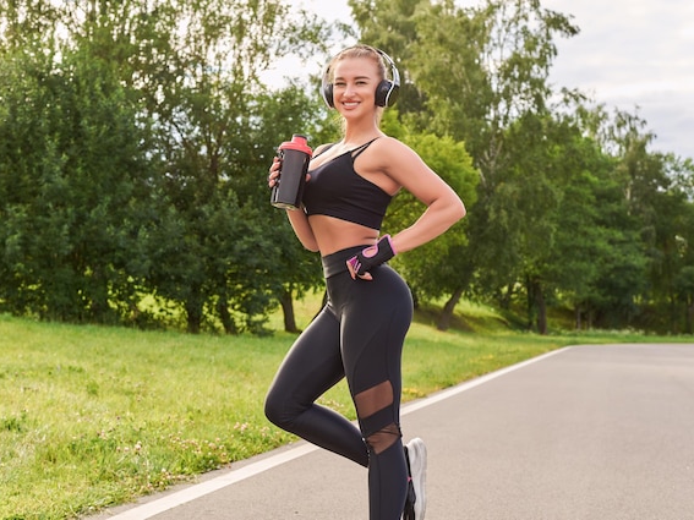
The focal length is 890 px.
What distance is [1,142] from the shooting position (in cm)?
2076

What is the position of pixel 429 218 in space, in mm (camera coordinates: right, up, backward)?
(302, 153, -3296)

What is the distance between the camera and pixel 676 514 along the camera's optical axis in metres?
5.08

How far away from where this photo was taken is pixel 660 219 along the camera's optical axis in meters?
67.9

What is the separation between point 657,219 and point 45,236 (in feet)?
181

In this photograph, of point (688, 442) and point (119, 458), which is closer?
point (119, 458)

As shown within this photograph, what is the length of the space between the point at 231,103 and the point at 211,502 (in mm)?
21929

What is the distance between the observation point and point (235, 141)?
25516mm

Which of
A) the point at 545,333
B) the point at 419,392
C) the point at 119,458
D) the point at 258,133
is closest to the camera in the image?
the point at 119,458

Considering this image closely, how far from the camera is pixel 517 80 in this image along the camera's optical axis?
38.7 metres

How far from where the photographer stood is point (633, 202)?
66.0 m

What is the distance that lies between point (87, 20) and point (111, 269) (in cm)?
766

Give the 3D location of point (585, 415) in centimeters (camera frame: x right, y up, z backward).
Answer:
(264, -172, -990)

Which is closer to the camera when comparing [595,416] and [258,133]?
[595,416]

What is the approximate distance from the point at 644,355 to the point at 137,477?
72.1 feet

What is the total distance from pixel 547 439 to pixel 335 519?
150 inches

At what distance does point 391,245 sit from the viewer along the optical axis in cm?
324

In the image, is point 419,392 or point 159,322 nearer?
point 419,392

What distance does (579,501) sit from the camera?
5.39m

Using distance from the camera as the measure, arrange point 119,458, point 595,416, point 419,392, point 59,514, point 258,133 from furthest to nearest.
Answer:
1. point 258,133
2. point 419,392
3. point 595,416
4. point 119,458
5. point 59,514

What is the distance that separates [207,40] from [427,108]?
54.2ft

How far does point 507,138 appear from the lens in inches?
1534

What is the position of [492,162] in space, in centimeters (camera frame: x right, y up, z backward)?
(634, 426, -3894)
